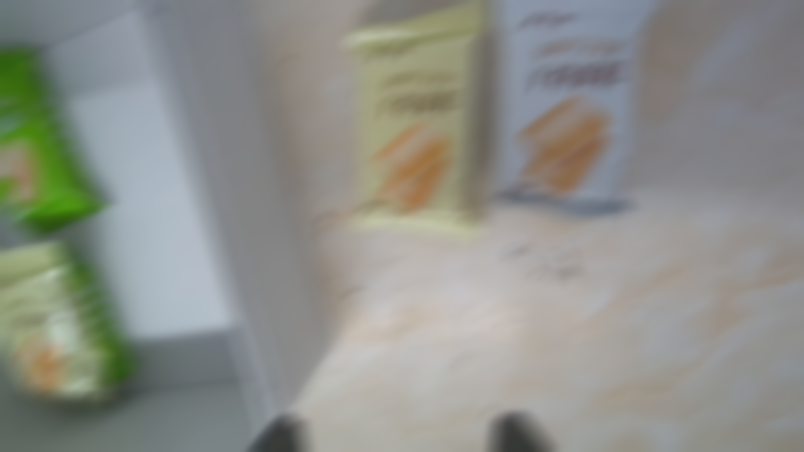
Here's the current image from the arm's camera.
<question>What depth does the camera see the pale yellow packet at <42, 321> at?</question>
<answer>I'd say 7.5 in.</answer>
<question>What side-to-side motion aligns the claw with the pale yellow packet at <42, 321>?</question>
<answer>Probably 7.0 in to the left.</answer>
